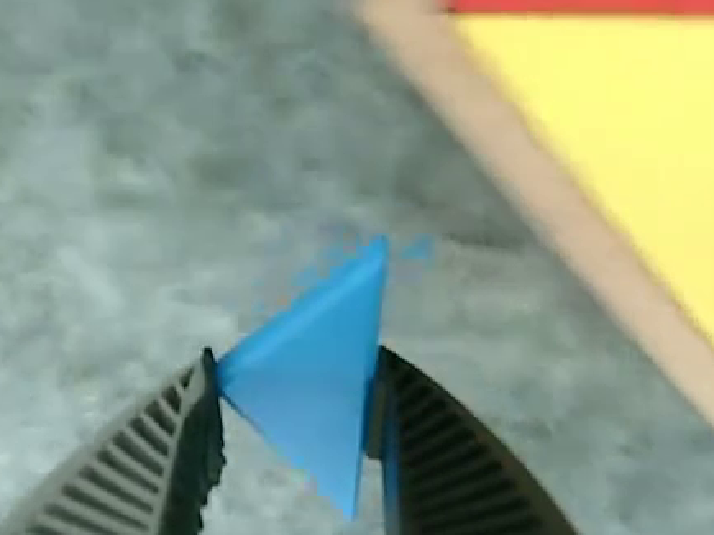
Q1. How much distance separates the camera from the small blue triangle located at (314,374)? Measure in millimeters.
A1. Roughly 114 mm.

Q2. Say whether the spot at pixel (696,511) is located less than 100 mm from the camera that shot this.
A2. No.

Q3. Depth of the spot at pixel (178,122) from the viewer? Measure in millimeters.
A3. It's 132 mm away.

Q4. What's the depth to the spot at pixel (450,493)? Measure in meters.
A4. Roughly 0.093 m.

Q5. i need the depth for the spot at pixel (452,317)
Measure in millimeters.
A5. Looks like 151 mm.

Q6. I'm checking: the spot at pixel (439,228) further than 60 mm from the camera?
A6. Yes.

